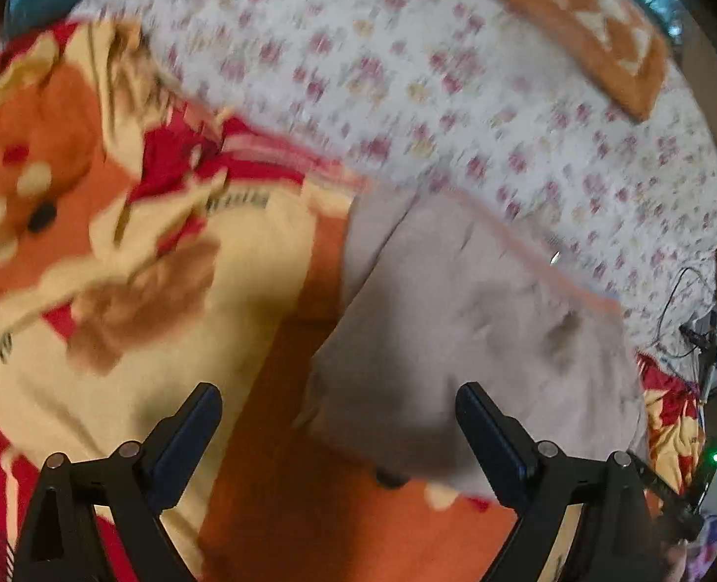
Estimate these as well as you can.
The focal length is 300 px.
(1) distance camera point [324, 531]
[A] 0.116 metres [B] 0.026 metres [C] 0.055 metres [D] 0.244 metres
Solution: A
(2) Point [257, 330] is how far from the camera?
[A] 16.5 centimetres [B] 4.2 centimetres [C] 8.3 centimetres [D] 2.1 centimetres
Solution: A
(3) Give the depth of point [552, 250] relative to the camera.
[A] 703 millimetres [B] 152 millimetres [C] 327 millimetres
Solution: C
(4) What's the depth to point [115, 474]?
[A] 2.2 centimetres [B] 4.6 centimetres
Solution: B
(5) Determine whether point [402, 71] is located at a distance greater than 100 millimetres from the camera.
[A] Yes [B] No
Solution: A
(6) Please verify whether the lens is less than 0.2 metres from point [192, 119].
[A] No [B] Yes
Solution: A
